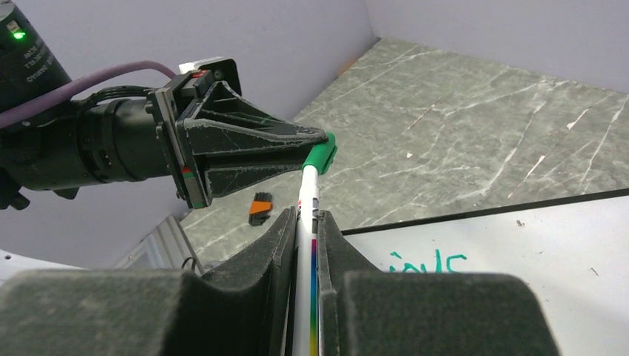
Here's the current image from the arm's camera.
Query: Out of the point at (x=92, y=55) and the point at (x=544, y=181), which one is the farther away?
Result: the point at (x=92, y=55)
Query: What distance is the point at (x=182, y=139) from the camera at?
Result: 18.6 cm
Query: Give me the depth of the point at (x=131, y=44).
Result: 57.2 cm
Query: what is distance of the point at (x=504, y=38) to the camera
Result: 59.6 cm
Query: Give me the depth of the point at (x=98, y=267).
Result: 73.7 cm
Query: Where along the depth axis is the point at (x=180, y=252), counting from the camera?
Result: 69.3 cm
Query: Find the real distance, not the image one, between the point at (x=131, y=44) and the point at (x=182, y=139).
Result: 51.3 cm
